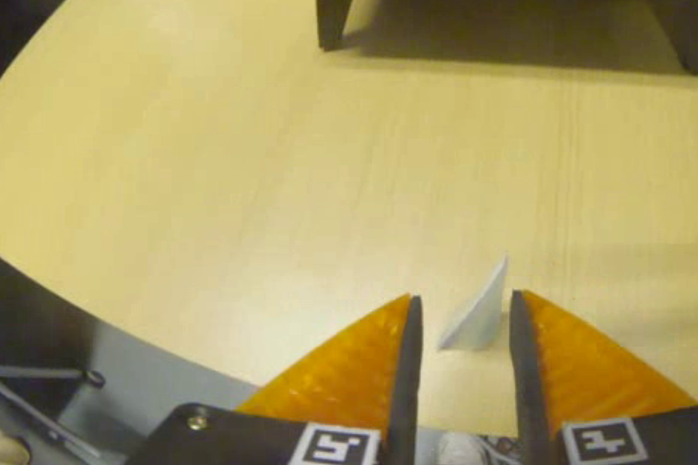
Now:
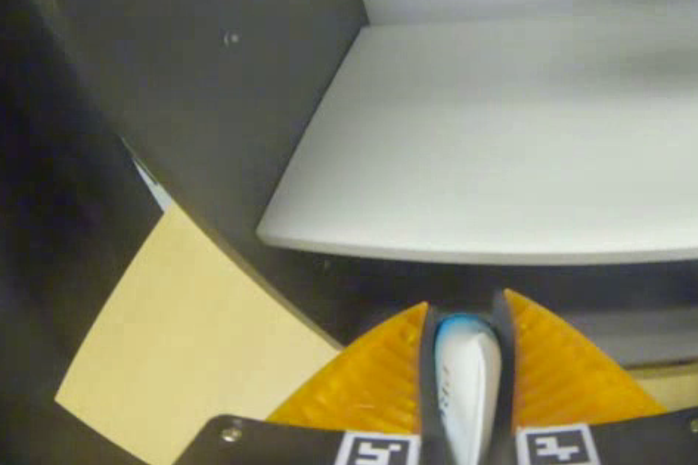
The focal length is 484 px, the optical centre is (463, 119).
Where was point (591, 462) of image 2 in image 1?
on the gripper
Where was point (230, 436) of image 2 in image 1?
on the gripper
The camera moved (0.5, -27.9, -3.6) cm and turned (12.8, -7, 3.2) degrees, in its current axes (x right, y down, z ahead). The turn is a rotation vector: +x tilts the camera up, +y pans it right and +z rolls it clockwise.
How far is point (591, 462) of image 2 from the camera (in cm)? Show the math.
Match in image 1: it moves with the camera, so can't triangulate
Depth by eye ≈ 5.7 cm
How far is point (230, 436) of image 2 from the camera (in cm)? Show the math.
Match in image 1: it moves with the camera, so can't triangulate
Depth by eye ≈ 6.0 cm
